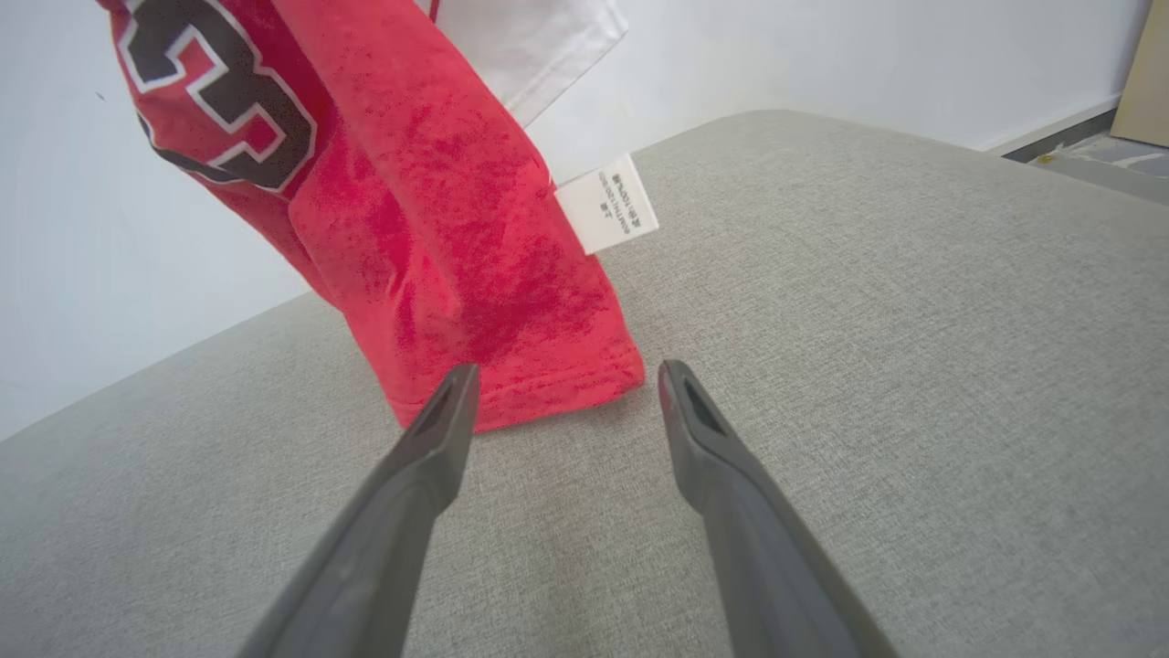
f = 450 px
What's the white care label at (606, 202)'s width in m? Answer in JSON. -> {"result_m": 0.029}
